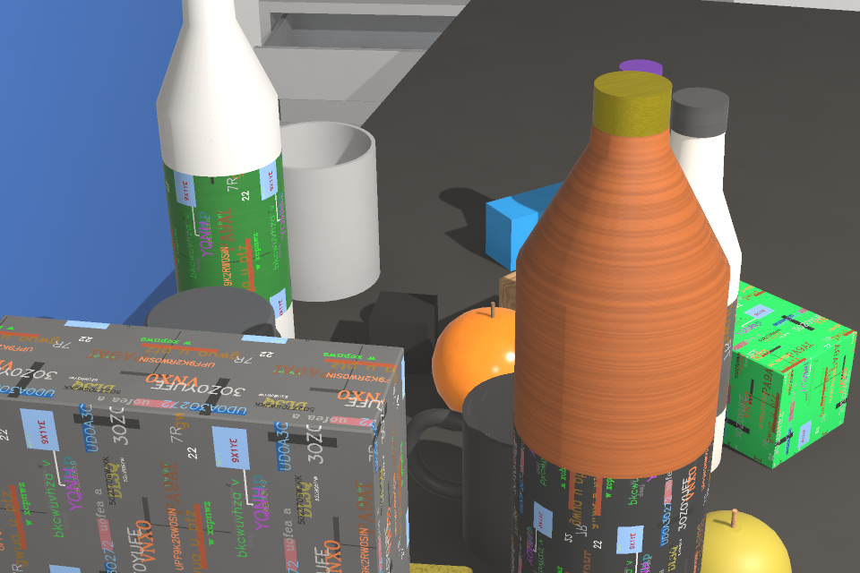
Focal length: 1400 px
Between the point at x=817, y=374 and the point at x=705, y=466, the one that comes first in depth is the point at x=705, y=466.
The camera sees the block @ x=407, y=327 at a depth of 922 mm.
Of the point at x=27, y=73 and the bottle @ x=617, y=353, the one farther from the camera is the point at x=27, y=73.
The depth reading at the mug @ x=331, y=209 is 994 mm.
